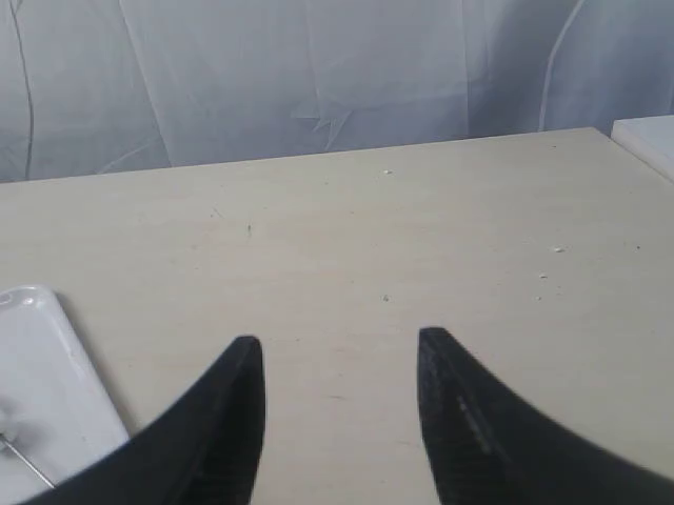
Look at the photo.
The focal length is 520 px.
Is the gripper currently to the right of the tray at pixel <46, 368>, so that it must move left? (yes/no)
yes

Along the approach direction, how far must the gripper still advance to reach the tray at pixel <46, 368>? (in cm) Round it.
21

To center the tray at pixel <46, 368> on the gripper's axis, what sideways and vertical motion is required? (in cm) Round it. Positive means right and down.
[-20, 14]

